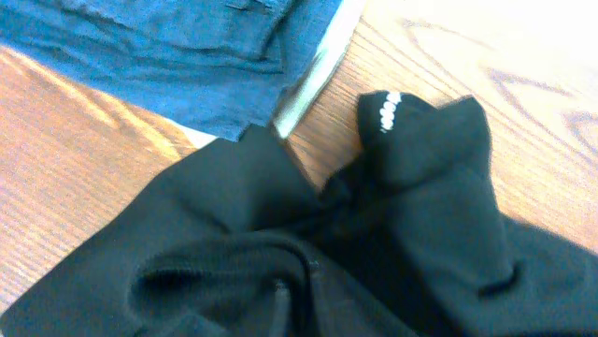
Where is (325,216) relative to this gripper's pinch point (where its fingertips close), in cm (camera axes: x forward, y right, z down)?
(12.0, 1.8, 0.0)

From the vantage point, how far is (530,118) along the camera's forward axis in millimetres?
310

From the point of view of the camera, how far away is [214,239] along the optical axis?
17.2cm

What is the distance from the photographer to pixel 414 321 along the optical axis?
0.210 meters

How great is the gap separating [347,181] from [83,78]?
0.617 feet

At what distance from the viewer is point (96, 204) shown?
0.200m

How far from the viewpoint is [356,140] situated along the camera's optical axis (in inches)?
10.17

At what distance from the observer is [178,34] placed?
18.2 centimetres

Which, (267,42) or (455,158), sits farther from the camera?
(455,158)

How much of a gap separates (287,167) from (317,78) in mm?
79

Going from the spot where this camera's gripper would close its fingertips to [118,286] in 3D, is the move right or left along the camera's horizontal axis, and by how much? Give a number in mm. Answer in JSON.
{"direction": "left", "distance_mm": 102}

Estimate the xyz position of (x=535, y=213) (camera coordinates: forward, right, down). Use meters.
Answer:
(0.269, 0.210, 0.040)

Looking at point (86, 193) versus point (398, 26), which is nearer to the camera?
point (86, 193)

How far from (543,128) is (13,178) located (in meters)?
0.453

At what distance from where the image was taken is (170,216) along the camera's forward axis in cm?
18.2

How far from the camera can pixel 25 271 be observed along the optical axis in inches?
7.05

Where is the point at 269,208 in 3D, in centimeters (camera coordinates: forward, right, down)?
(20.2, -2.1, 2.6)

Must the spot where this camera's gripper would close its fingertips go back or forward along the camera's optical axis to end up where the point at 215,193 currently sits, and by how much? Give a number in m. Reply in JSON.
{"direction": "forward", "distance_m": 0.095}

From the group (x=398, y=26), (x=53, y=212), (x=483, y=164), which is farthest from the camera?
(x=398, y=26)

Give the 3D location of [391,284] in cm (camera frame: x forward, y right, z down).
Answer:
(21.2, 6.3, 8.0)

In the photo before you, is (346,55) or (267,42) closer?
(267,42)

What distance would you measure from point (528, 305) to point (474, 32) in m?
0.283

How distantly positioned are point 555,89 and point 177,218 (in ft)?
1.332

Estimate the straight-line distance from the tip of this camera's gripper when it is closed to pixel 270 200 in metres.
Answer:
0.109

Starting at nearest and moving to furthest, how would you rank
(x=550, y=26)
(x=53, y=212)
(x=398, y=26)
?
(x=53, y=212), (x=398, y=26), (x=550, y=26)

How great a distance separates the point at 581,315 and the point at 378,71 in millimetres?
256

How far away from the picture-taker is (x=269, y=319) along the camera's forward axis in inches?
2.44
